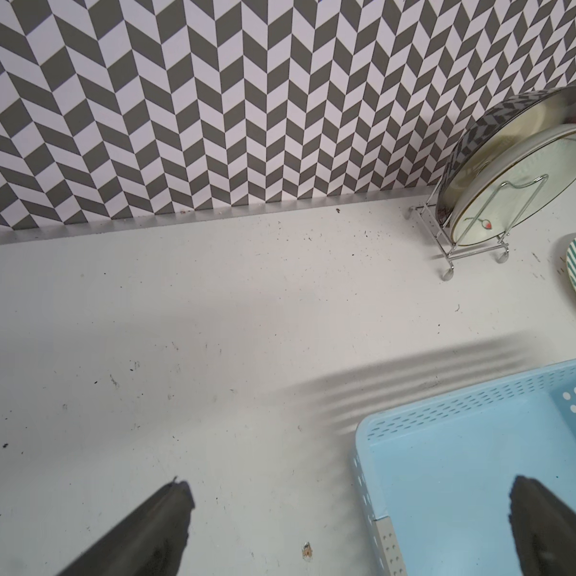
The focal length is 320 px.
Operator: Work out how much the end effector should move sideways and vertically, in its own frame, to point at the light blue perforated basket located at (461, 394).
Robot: 4.9 inches right; 4.2 inches down
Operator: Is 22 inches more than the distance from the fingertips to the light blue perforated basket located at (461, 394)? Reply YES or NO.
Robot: YES
